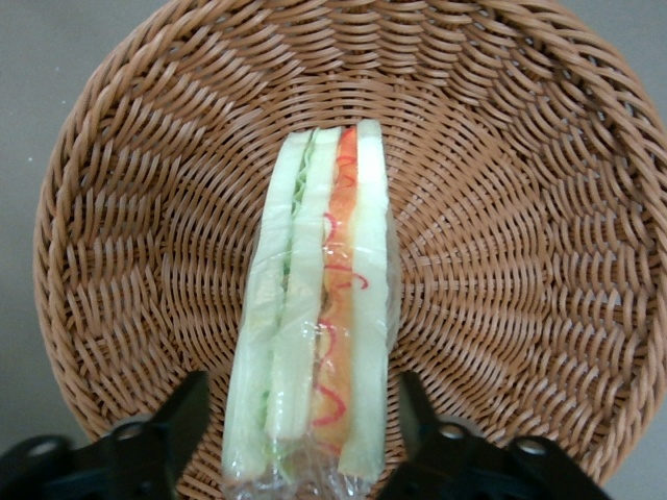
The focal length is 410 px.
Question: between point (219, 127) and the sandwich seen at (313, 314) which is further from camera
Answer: point (219, 127)

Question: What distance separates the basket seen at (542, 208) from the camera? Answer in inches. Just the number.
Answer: 8.3

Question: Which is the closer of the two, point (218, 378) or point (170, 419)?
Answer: point (170, 419)

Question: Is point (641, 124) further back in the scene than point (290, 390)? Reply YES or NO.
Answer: YES

